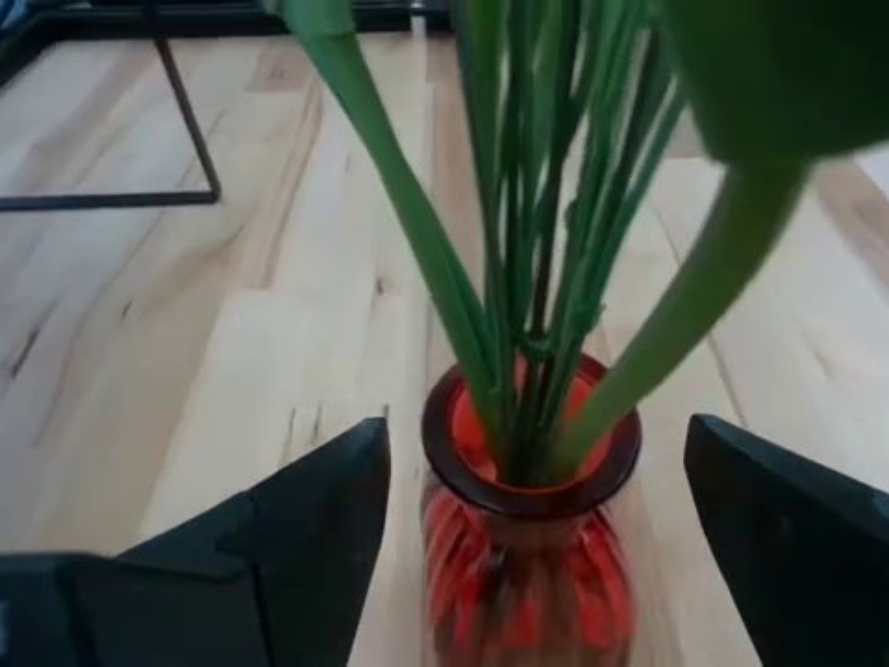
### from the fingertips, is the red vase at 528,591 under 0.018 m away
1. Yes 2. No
2. No

